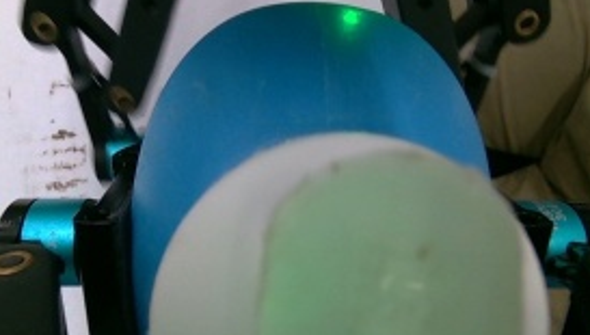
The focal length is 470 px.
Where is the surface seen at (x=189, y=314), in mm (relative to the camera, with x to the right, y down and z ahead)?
(-15, 21, 66)

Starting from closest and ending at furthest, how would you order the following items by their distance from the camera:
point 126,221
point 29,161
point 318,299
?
point 318,299, point 126,221, point 29,161

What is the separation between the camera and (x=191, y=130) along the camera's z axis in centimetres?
8.1

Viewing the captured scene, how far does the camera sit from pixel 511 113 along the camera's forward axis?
1.560ft

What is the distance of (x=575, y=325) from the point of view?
7.9cm

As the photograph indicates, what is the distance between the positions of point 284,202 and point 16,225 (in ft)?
0.181

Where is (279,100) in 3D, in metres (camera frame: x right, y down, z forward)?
(-0.003, -0.011, 0.078)

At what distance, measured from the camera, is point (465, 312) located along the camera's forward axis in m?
0.064

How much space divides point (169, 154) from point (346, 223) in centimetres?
3.7

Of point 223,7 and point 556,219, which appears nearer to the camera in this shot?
point 556,219

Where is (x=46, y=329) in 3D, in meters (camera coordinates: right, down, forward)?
(-0.033, 0.022, 0.060)

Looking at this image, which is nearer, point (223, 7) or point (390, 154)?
point (390, 154)

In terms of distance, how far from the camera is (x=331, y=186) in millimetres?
62

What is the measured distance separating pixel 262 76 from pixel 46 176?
10.99 inches

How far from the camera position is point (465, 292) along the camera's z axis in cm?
6.4

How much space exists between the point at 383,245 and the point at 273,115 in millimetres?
28

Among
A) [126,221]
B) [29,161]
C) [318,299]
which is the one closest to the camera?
[318,299]

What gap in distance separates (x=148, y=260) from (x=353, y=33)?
0.056 metres

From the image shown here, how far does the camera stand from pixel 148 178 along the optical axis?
0.278 feet

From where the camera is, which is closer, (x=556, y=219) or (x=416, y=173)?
(x=416, y=173)

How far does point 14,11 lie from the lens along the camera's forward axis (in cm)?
30.4

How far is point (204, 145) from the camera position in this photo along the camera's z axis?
0.258ft

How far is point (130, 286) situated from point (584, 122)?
0.455 meters
